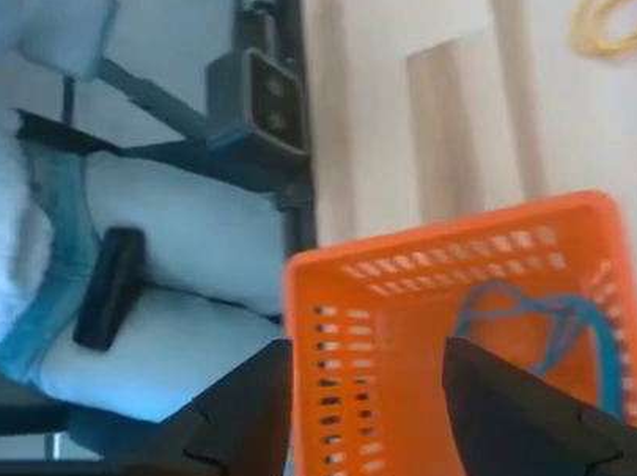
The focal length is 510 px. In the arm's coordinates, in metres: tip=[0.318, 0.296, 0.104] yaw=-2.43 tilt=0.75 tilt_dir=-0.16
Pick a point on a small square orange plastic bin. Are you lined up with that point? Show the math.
Small square orange plastic bin: pixel (477, 299)
Going straight down, the gripper lands at: (493, 364)
Offset right in the picture ≈ -0.004 m
Offset up in the picture ≈ 0.026 m
Picture right, in the arm's axes = (cos(yaw), sin(yaw)) = (cos(-2.43), sin(-2.43)) = (-0.757, -0.653)
Picture up, in the arm's axes = (-sin(yaw), cos(yaw)) = (0.653, -0.757)
Move = offset right * picture right + offset up * picture up = -0.004 * (-0.757, -0.653) + 0.026 * (0.653, -0.757) = (0.020, -0.017) m
Goal = tip + move = (0.318, 0.296) + (0.020, -0.017) = (0.338, 0.279) m
Distance to move = sqrt(0.020^2 + (-0.017)^2) = 0.026 m
Lined up (within 0.02 m)? 0.026 >= 0.02, so no
